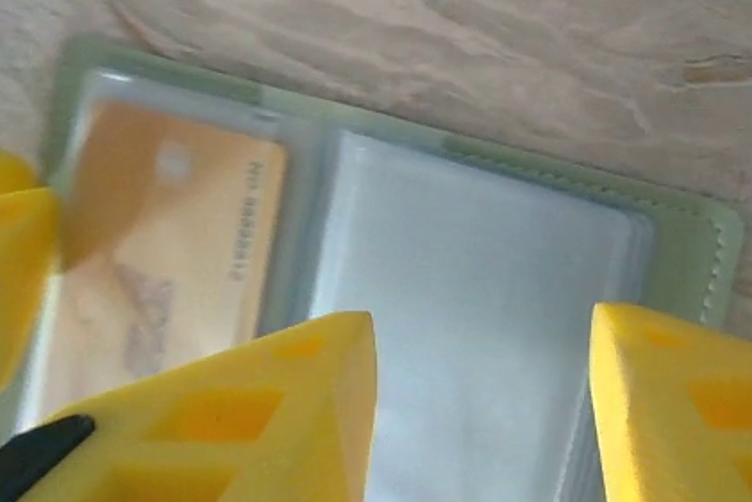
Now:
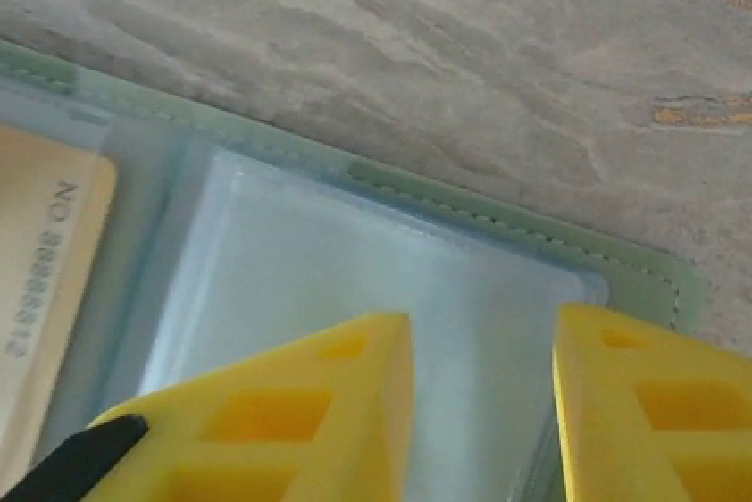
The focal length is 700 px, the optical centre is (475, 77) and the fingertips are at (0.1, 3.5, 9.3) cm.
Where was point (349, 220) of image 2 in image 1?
[443, 180]
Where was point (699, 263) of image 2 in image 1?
[742, 201]
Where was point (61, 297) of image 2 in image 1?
[260, 240]
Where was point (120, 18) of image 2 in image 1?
[284, 48]
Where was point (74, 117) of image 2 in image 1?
[255, 118]
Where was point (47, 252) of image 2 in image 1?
[248, 210]
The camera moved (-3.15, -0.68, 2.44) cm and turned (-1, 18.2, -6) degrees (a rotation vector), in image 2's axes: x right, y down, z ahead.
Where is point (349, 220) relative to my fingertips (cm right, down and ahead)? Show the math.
In image 1: (443, 180)
Lens distortion: small
Corrected for the turn = (443, 180) rotated by (1, -18.2, 6) degrees = (199, 158)
Shift in x = 199 − 349 = -150 px
Pixels from centre = 199 − 475 = -276 px
Depth = (focal length × move right − pixels from centre × move ahead) / shift = (700 × (-3.15) − (-276) × 2.44) / (-150) = (-2205 − (-673.44)) / (-150) = -1531.56 / (-150) = 10.2 cm
Right of the camera = (x − centre x) × depth / focal length = (349 − 475) × 10.2 / 700 = -1.8 cm
Down from the camera = (y − centre y) × depth / focal length = (220 − 77) × 10.2 / 700 = 2.1 cm
From the fingertips = (right, down, depth) − fingertips = (-1.8, 2.1, 10.2) − (0.1, 3.5, 9.3) = (-1.9, -1.4, 0.9) cm
Would closing now pinch that exact spot? maybe
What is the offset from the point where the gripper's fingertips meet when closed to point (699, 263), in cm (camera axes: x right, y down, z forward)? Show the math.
In image 1: (742, 201)
Lens distortion: small
Corrected for the turn = (742, 201) rotated by (1, -18.2, 6) degrees = (495, 195)
Shift in x = 495 − 699 = -204 px
Pixels from centre = 495 − 475 = 20 px
Depth = (focal length × move right − pixels from centre × move ahead) / shift = (700 × (-3.15) − 20 × 2.44) / (-204) = (-2205 − 48.8) / (-204) = -2253.8 / (-204) = 11.0 cm
Right of the camera = (x − centre x) × depth / focal length = (699 − 475) × 11.0 / 700 = 3.5 cm
Down from the camera = (y − centre y) × depth / focal length = (263 − 77) × 11.0 / 700 = 2.9 cm
From the fingertips = (right, down, depth) − fingertips = (3.5, 2.9, 11.0) − (0.1, 3.5, 9.3) = (3.4, -0.6, 1.7) cm
Would closing now pinch that exact spot? no
